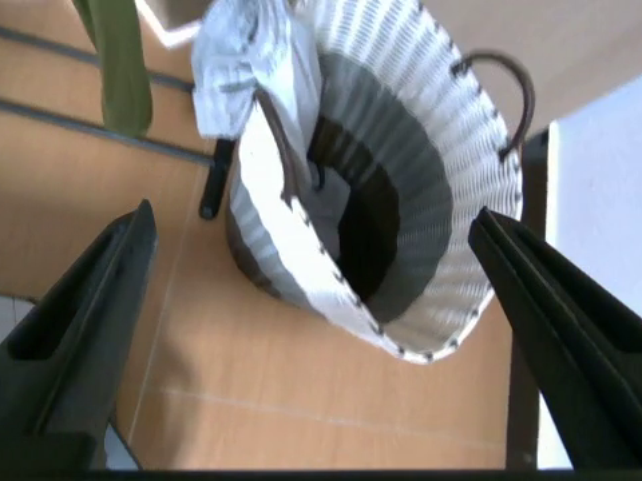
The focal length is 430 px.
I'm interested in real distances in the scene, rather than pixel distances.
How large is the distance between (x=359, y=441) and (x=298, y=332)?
0.868 feet

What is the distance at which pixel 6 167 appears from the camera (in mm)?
783

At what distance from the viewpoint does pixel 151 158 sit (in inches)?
34.44

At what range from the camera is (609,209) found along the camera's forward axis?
100.1 cm

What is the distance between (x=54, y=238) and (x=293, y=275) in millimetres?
509

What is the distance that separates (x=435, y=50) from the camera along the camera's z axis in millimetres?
656

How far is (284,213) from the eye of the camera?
511 mm

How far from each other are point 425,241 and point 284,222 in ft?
1.049

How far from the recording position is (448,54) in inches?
25.06

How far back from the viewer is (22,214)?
0.780 meters

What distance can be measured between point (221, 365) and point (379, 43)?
0.662 m

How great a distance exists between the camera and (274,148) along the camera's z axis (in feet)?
1.520

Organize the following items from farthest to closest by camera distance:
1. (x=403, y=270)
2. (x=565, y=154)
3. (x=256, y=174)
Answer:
1. (x=565, y=154)
2. (x=403, y=270)
3. (x=256, y=174)

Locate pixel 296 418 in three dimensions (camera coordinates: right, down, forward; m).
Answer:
(-0.051, 0.366, 0.884)

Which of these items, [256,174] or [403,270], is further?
[403,270]

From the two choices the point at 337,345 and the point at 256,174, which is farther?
the point at 337,345

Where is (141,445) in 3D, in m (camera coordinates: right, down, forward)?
(-0.334, 0.382, 0.775)

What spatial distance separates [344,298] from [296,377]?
0.469 m

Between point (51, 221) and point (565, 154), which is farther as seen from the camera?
point (565, 154)

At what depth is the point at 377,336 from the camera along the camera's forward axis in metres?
0.490

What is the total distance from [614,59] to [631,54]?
31mm

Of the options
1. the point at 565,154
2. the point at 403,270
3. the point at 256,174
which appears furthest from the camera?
the point at 565,154

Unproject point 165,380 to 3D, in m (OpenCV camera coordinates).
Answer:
(-0.301, 0.270, 0.813)
